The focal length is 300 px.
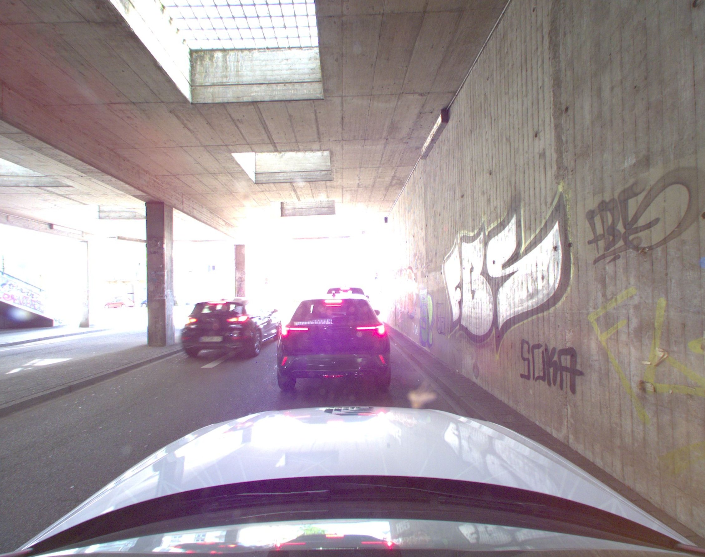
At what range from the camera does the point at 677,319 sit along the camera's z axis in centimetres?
190

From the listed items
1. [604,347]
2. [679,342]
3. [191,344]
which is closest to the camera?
[679,342]

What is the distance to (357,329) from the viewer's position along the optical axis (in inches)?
173

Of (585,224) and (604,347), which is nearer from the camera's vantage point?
(604,347)

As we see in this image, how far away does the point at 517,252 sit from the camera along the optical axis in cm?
357

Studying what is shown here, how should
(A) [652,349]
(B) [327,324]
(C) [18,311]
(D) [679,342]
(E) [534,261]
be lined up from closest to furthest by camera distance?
(D) [679,342], (A) [652,349], (E) [534,261], (B) [327,324], (C) [18,311]

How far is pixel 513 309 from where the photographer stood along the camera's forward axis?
12.1 feet

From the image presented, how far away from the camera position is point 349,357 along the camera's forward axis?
4177mm

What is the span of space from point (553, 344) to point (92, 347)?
11967 mm

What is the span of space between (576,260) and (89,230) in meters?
19.3

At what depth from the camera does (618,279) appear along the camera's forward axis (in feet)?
7.59

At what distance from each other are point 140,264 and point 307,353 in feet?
180

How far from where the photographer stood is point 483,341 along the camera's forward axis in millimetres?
4450

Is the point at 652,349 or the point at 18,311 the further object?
the point at 18,311

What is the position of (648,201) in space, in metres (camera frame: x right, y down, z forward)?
(1.97, -0.50, 2.08)

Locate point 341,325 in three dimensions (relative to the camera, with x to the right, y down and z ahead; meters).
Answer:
(-0.16, 0.67, 4.30)

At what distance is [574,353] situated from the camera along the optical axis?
8.88 ft

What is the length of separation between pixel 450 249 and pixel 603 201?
339cm

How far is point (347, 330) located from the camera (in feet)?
14.3

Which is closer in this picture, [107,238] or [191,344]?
[191,344]

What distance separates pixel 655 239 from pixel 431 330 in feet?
17.1

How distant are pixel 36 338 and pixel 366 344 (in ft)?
48.9

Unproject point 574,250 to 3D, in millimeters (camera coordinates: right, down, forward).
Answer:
(1969, -242, 2740)
